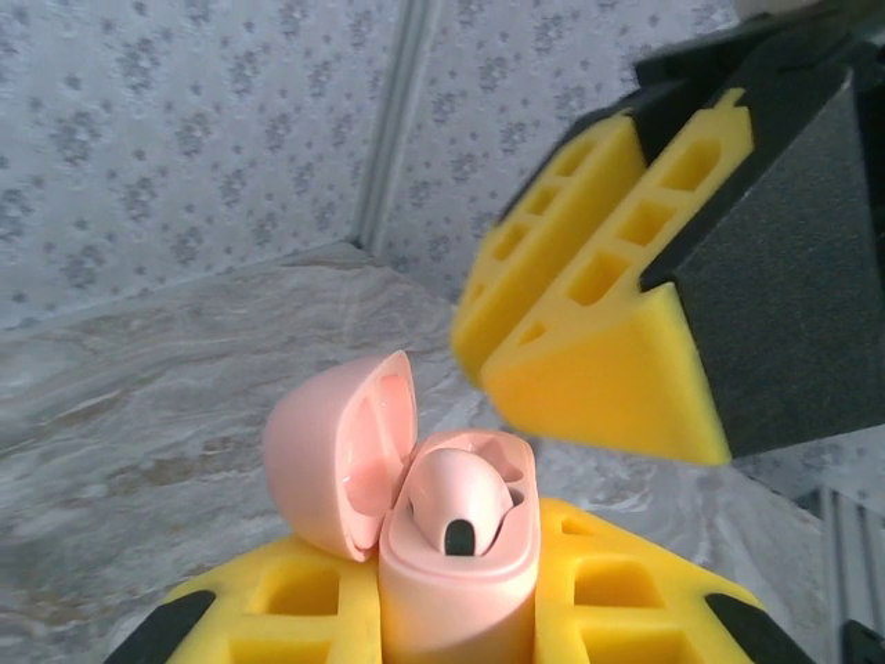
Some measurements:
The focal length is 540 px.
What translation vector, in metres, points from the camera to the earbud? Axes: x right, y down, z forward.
(0.001, 0.019, 0.066)
